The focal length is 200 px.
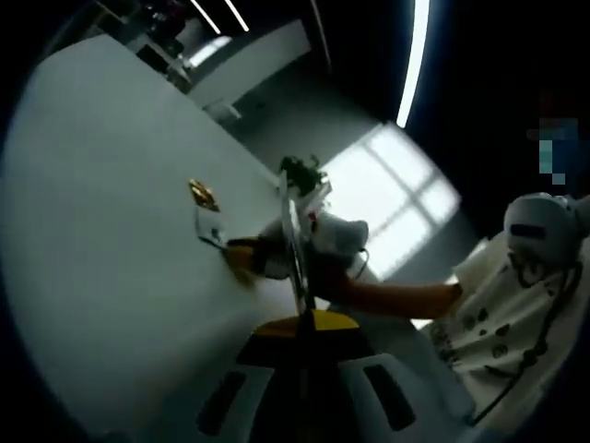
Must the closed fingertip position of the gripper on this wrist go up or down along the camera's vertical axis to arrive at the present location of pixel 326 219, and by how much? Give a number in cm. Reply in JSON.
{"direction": "up", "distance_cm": 5.2}

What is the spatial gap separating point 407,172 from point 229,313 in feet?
9.701

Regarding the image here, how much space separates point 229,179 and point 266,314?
41.0 cm

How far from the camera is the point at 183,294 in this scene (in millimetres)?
149

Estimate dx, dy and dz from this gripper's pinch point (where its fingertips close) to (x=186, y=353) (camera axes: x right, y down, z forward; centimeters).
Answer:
(-8.5, 5.2, -1.8)

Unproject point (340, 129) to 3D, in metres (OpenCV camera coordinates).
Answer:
(0.640, -1.410, 2.766)

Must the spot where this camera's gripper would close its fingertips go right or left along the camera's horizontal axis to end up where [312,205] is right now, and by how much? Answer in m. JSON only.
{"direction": "right", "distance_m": 0.026}

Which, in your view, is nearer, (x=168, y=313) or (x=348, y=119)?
(x=168, y=313)

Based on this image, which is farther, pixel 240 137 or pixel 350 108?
pixel 240 137

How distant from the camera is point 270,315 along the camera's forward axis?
0.824ft

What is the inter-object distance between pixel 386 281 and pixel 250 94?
12.819 ft

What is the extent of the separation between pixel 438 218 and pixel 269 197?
8.462 ft

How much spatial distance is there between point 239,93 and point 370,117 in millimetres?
2136

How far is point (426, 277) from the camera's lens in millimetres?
2259

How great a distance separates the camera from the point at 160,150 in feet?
0.887

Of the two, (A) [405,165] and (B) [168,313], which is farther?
(A) [405,165]

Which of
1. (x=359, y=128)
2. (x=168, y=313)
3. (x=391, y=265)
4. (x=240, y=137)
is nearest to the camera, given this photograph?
(x=168, y=313)

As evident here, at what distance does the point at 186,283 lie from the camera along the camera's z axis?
163 millimetres

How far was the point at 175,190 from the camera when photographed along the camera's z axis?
0.820 feet

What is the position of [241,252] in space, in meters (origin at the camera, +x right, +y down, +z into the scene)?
(-0.080, 0.043, 0.257)

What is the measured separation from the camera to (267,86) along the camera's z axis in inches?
120.03

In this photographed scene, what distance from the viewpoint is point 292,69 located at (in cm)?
301.3

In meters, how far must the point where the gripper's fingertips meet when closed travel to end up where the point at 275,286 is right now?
0.218

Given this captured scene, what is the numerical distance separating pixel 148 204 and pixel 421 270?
2.922 metres

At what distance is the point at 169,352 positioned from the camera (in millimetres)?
94

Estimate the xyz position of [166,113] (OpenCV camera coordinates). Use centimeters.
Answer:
(-37.5, -30.3, 39.5)

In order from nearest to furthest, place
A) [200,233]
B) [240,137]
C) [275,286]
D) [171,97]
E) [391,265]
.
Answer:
[200,233] → [275,286] → [171,97] → [391,265] → [240,137]
